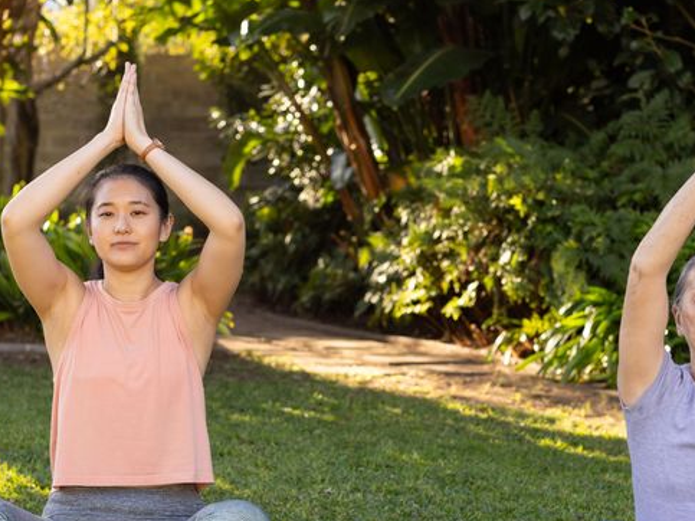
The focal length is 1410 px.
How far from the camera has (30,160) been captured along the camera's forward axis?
49.6 feet

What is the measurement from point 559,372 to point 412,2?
2939mm

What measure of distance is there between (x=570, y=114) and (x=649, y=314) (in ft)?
21.8

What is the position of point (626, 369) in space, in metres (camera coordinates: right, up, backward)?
(0.58, -0.22, -2.90)

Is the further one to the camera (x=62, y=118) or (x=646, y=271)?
(x=62, y=118)

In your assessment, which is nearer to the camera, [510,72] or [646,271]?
[646,271]

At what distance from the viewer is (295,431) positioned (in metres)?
6.24

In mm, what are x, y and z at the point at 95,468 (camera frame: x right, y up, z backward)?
(-558, -461, -3135)

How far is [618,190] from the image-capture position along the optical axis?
27.2 feet

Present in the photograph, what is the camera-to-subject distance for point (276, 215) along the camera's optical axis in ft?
42.4

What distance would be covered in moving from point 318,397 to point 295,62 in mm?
4457

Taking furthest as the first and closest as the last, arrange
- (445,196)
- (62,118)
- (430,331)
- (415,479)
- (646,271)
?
(62,118)
(430,331)
(445,196)
(415,479)
(646,271)

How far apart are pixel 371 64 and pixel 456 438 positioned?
4135mm

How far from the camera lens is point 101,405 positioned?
3.13 meters

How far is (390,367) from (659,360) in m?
5.70

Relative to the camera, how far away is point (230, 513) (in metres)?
3.01

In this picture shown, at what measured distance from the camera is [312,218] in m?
12.6

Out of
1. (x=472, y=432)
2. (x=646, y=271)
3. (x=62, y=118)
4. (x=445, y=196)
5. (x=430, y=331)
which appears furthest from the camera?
(x=62, y=118)

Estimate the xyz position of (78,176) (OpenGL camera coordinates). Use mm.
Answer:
(-599, 187, -3157)

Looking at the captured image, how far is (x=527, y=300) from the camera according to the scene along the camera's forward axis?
8.71m

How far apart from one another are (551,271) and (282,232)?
4888mm

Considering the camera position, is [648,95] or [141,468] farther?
[648,95]

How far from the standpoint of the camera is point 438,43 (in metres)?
9.71
